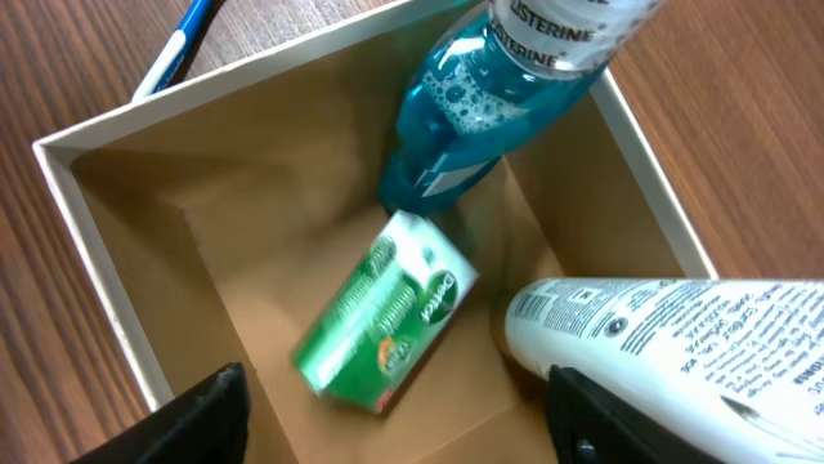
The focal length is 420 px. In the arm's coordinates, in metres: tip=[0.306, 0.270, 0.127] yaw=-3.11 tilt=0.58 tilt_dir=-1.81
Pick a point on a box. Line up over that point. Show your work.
Box: at (213, 182)
Spot straight below the gripper: (369, 330)
Offset right in the image ≈ -0.082 m
Offset up in the image ≈ 0.075 m
Image right, in the arm's axes = (cos(yaw), sin(yaw)) = (cos(-3.11), sin(-3.11)) = (-1.000, -0.032)
Image up, in the arm's axes = (-sin(yaw), cos(yaw)) = (0.032, -1.000)
Move = offset right * image right + offset up * image up = -0.082 * (-1.000, -0.032) + 0.075 * (0.032, -1.000) = (0.084, -0.072) m
New position = tip + move = (0.306, 0.270) + (0.084, -0.072) = (0.390, 0.198) m
Length of the move = sqrt(0.084^2 + (-0.072)^2) = 0.111 m
Lined up before the move (within 0.02 m)? 0.111 >= 0.02, so no
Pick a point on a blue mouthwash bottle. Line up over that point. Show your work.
Blue mouthwash bottle: at (513, 65)
Spot straight below the gripper: (369, 330)
Offset right in the image ≈ 0.025 m
Offset up in the image ≈ 0.077 m
Image right, in the arm's axes = (cos(yaw), sin(yaw)) = (cos(-3.11), sin(-3.11)) = (-1.000, -0.032)
Image up, in the arm's axes = (-sin(yaw), cos(yaw)) = (0.032, -1.000)
Move = offset right * image right + offset up * image up = 0.025 * (-1.000, -0.032) + 0.077 * (0.032, -1.000) = (-0.023, -0.078) m
New position = tip + move = (0.306, 0.270) + (-0.023, -0.078) = (0.283, 0.192) m
Length of the move = sqrt((-0.023)^2 + (-0.078)^2) = 0.081 m
Lined up before the move (within 0.02 m)? 0.081 >= 0.02, so no
